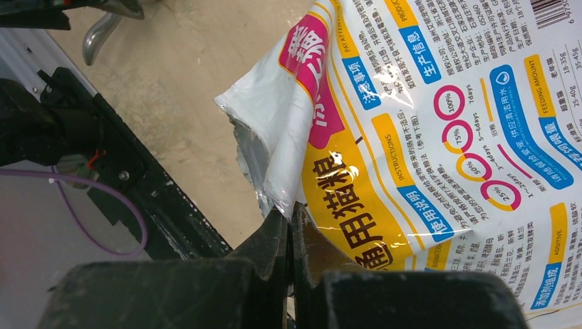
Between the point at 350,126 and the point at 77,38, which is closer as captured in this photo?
the point at 350,126

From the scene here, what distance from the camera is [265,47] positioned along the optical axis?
36.2 centimetres

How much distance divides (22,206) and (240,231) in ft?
1.310

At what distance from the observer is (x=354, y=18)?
17.8 cm

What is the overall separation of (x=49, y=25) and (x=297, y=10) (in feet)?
0.850

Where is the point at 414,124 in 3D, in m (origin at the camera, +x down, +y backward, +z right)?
(-0.023, -0.178, 0.071)

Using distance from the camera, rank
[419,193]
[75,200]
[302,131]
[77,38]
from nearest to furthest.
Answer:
[302,131], [419,193], [77,38], [75,200]

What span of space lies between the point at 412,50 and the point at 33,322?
2.401 feet

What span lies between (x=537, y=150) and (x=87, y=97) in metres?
0.516

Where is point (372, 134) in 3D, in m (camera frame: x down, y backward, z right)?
(-0.017, -0.172, 0.045)

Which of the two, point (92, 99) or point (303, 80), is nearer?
point (303, 80)

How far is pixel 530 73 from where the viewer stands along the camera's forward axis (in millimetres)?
189

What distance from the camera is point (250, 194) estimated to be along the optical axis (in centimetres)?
39.3

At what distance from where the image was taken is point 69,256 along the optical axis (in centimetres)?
49.5

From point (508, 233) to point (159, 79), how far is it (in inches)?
16.14

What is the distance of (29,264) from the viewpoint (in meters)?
0.528

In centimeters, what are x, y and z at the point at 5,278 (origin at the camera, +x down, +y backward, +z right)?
(20.5, -55.1, -51.6)

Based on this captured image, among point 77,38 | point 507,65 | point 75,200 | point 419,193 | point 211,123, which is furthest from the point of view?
point 75,200

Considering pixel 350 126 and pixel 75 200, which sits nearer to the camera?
pixel 350 126

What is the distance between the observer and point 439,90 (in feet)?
0.596

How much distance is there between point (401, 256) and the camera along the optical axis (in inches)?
6.27

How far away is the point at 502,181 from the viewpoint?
173mm

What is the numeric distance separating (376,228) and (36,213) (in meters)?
0.581
